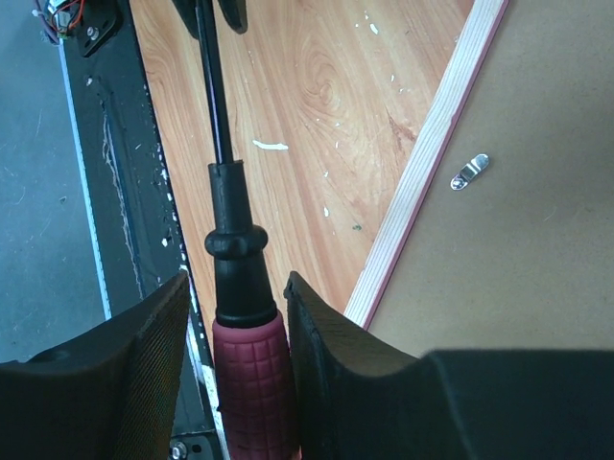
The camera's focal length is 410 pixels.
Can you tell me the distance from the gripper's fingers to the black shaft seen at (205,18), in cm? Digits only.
8.7

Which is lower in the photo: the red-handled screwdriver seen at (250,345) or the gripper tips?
The red-handled screwdriver seen at (250,345)

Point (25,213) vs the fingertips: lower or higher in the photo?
Higher

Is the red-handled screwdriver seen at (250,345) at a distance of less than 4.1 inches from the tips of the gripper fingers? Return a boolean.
True

